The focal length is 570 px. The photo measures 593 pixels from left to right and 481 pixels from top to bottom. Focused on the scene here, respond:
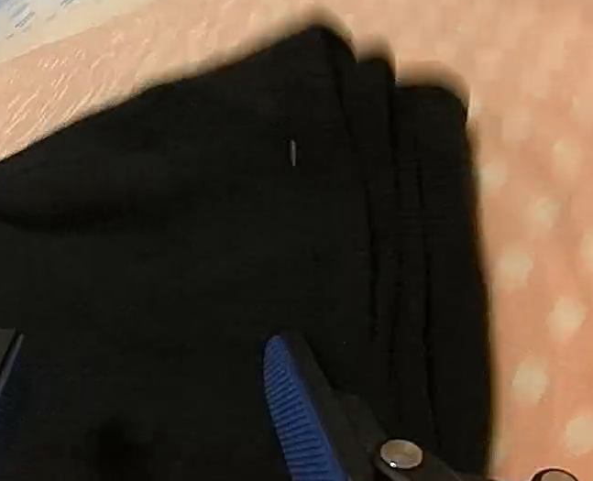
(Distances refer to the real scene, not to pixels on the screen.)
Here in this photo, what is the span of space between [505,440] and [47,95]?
0.392 metres

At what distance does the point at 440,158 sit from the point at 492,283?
0.133 ft

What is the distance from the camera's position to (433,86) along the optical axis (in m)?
0.176

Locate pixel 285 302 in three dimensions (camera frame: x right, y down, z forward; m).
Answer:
(-0.003, 0.016, 0.149)

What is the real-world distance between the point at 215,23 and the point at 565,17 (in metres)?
0.212

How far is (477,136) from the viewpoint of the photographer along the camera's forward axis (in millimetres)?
166

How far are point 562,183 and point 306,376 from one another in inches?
3.65

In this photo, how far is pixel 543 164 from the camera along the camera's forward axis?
150 mm

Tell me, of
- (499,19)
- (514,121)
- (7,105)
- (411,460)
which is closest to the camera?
(411,460)

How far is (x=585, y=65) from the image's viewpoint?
0.525ft

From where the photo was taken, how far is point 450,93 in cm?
17.4

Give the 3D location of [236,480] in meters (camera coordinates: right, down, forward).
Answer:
(-0.012, 0.059, 0.130)

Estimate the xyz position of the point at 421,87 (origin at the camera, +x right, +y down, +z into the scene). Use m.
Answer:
(0.042, -0.048, 0.176)

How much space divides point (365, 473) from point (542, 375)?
6.8 cm

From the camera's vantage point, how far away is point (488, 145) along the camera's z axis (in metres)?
0.162

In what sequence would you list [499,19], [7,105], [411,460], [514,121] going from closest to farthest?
[411,460]
[514,121]
[499,19]
[7,105]

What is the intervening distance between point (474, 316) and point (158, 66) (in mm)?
257

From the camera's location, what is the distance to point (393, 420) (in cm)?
12.6

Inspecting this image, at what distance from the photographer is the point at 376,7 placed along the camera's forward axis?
24.4 cm

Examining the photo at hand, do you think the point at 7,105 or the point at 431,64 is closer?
the point at 431,64

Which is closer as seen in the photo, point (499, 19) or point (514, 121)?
point (514, 121)

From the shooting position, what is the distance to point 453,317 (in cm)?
13.7
